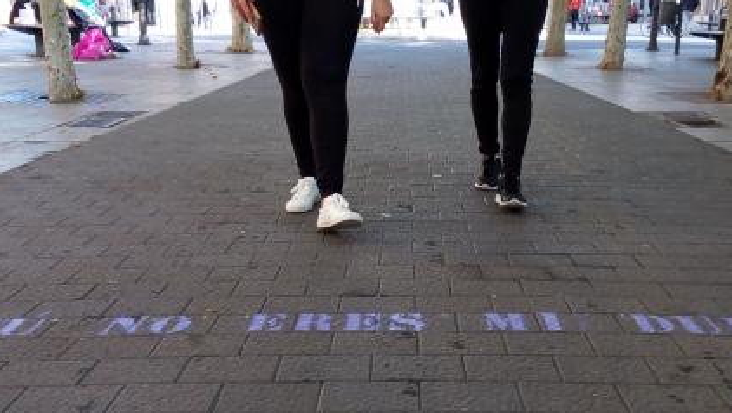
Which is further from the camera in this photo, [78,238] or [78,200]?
[78,200]

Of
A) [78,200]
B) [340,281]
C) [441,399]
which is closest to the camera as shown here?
[441,399]

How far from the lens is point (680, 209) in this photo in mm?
4618

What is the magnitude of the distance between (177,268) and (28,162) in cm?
292

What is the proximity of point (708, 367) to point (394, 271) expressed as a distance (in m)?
1.34

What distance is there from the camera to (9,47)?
75.0 ft

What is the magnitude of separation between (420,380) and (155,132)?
18.0ft

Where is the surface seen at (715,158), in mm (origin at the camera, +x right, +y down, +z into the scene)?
(2536, -347, 6106)

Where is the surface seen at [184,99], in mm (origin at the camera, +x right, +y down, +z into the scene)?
(-2130, -1253, 10228)

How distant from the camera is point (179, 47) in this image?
49.4 ft

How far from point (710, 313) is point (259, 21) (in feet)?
7.78

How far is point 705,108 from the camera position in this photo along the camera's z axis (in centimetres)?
905

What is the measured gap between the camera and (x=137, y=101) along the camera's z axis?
10006 mm

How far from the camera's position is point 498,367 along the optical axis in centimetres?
257

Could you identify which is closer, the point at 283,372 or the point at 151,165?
the point at 283,372

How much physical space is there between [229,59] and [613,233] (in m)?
14.6

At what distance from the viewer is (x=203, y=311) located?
3.09 meters

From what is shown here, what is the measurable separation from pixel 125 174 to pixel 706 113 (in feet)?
19.3

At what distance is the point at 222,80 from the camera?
42.4 ft

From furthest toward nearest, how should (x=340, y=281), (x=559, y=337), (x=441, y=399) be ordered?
(x=340, y=281) > (x=559, y=337) > (x=441, y=399)

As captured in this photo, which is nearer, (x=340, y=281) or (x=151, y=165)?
(x=340, y=281)

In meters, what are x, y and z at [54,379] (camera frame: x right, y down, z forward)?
(-0.91, 0.51, 2.54)

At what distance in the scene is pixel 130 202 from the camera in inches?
189
